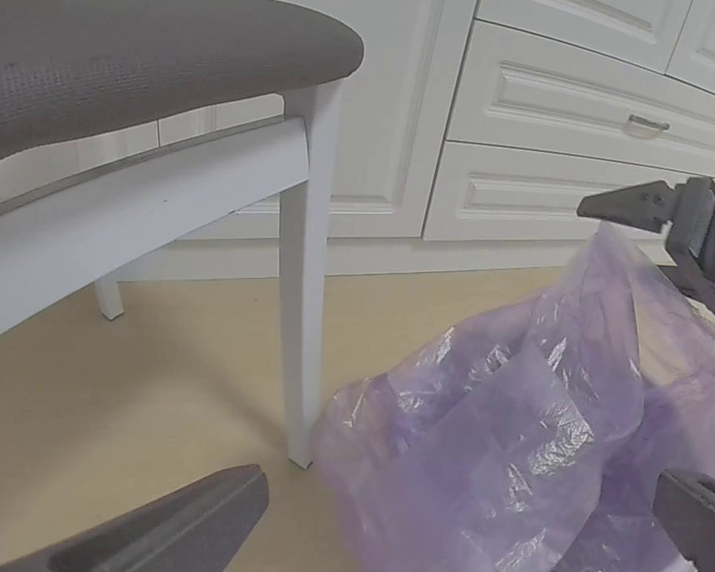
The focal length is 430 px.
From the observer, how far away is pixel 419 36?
50.8 centimetres

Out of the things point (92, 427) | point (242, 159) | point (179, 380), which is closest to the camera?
point (242, 159)

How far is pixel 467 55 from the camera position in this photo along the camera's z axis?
0.53 m

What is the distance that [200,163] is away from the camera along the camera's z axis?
19.8 centimetres

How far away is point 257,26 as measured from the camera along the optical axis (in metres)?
0.17

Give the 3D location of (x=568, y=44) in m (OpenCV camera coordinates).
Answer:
(0.299, -0.364, 0.529)

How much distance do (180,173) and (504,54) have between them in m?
0.52

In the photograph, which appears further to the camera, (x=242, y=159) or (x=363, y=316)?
(x=363, y=316)

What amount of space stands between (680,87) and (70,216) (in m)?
0.89

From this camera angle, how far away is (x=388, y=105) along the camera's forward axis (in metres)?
0.57

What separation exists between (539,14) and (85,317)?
2.601 feet

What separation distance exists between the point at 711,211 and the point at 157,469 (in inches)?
22.00

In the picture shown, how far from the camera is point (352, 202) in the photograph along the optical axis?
660mm

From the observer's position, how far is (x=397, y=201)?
0.67m

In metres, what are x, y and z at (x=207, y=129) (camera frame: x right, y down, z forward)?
(-0.204, -0.202, 0.550)

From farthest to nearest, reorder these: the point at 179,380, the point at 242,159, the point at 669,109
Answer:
1. the point at 669,109
2. the point at 179,380
3. the point at 242,159

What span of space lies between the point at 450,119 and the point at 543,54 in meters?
0.17

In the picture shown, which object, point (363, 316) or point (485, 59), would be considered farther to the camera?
point (363, 316)

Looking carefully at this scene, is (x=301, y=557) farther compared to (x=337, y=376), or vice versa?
(x=337, y=376)

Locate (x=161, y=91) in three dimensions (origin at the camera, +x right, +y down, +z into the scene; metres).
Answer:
(-0.069, -0.064, 0.137)

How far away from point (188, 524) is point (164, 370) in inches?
21.49

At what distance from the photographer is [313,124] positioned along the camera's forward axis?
245 mm

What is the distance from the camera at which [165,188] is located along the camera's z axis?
0.19 metres
